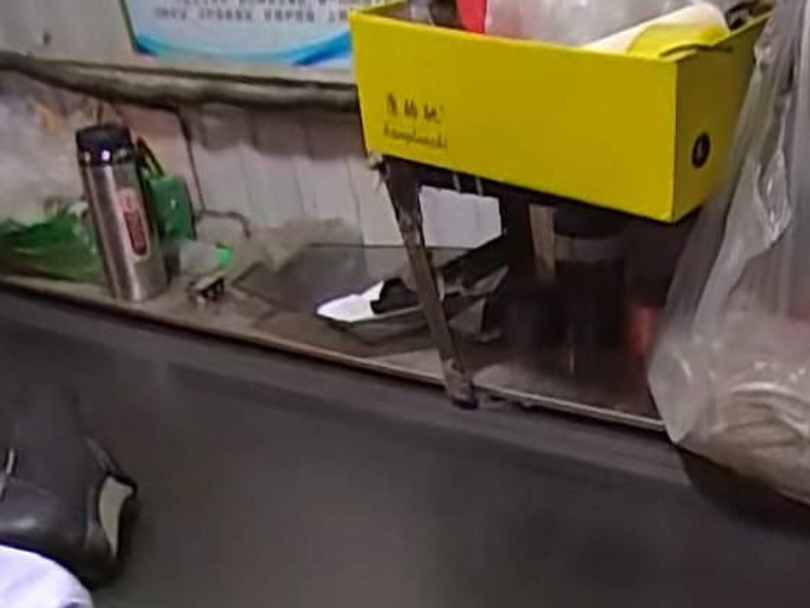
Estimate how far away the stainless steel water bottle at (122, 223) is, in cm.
124.0
